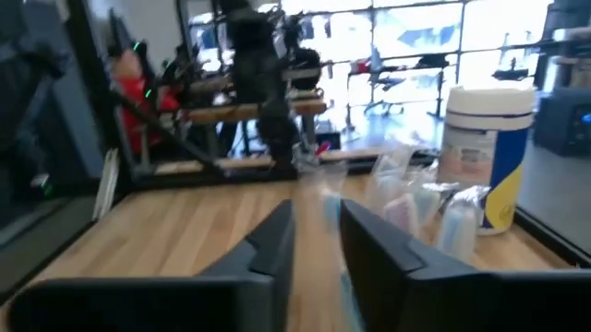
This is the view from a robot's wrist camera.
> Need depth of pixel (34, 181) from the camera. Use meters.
0.689 m
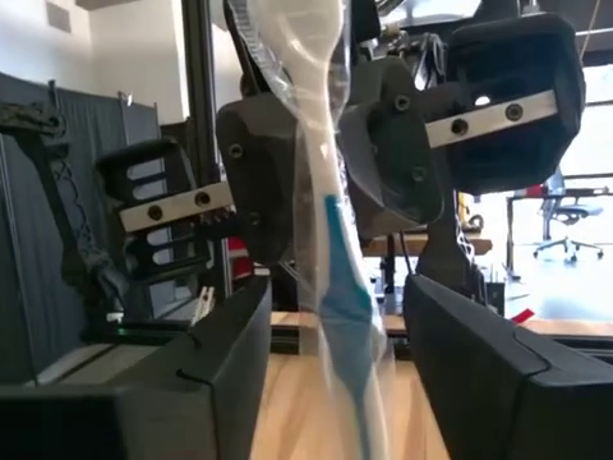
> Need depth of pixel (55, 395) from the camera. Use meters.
0.033 m
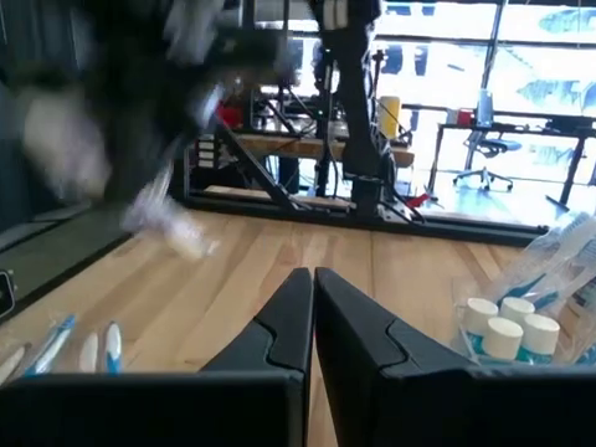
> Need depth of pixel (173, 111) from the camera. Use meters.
0.218 m
